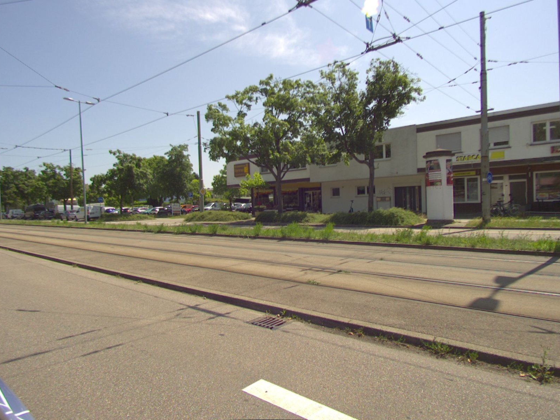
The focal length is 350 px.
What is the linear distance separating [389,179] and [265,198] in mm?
16354

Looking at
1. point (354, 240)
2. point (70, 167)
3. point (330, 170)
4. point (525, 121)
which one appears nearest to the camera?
point (354, 240)

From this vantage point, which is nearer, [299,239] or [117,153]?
[299,239]

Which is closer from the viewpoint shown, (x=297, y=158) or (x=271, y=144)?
(x=297, y=158)

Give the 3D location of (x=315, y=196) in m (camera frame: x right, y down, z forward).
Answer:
(3.71, -1.32, 36.21)

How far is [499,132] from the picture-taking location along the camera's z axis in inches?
945

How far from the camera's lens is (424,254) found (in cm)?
953

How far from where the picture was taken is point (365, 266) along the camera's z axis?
26.0 feet

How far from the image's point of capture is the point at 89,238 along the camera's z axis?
18.6 metres

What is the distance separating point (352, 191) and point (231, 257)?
2450 centimetres

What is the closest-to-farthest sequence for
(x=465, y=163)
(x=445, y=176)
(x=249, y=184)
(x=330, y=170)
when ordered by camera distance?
1. (x=445, y=176)
2. (x=465, y=163)
3. (x=330, y=170)
4. (x=249, y=184)

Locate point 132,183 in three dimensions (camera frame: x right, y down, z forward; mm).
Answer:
(-19263, -3400, 45037)

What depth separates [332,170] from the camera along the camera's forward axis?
105 feet

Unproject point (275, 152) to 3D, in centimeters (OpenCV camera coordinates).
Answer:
(-38, -481, 2972)

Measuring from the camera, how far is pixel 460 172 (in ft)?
89.4

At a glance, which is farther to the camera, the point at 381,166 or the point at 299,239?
the point at 381,166

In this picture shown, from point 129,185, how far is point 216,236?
3399cm

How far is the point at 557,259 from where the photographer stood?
26.4 feet

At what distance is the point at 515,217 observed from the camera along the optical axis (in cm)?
2166

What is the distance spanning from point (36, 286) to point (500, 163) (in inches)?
1044

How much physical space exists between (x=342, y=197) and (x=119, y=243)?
2292 cm

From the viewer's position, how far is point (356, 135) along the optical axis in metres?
23.7

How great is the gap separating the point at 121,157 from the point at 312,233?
133 ft
